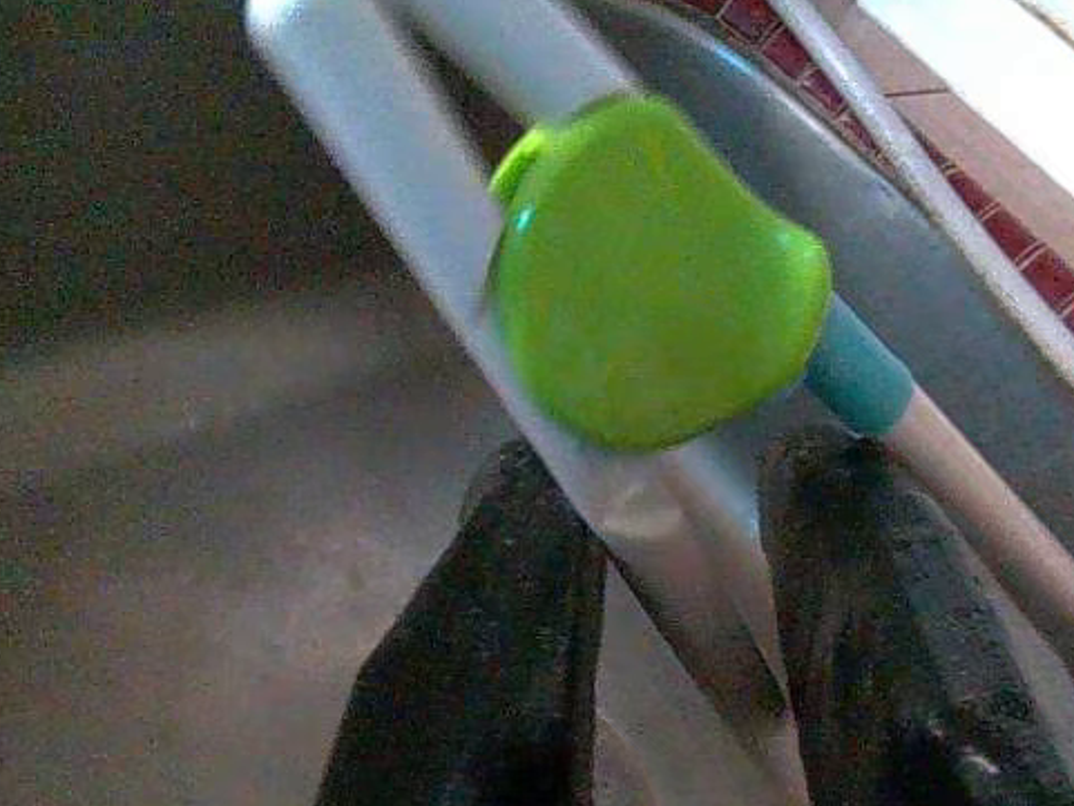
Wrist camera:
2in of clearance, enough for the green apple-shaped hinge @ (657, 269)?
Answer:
Yes
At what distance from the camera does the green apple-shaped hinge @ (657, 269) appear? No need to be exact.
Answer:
Roughly 7cm.
